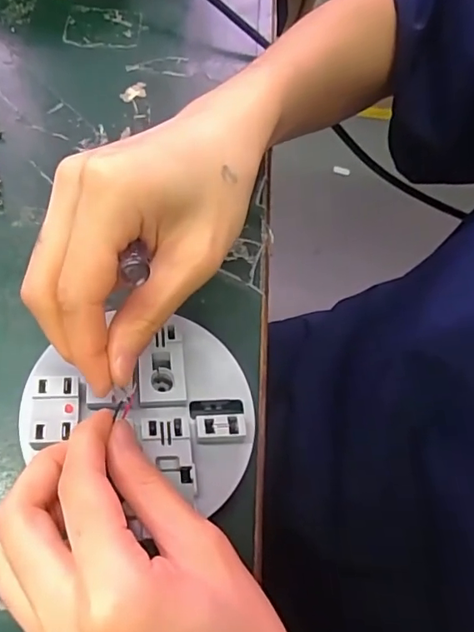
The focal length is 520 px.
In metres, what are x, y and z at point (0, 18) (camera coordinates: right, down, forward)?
(-0.179, -0.226, 0.351)

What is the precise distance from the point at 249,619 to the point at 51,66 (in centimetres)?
34.1

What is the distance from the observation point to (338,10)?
301mm

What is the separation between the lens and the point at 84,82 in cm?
33.4

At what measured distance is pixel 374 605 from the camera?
0.955ft

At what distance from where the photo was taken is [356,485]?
0.307m

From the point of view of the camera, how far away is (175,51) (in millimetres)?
365

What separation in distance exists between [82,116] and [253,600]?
28.6cm

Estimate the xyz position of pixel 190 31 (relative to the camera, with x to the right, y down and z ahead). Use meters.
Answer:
(-0.039, -0.218, 0.382)

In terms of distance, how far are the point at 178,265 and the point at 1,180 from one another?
0.165 meters

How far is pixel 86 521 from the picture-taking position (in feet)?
0.514

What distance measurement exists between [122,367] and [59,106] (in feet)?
0.719

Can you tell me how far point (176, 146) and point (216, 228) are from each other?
33 millimetres

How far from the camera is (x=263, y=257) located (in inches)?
11.63

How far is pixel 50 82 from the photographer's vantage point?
327 millimetres

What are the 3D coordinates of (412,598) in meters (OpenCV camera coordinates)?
(0.082, 0.140, 0.289)

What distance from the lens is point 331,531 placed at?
1.002 ft

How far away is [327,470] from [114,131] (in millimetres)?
243
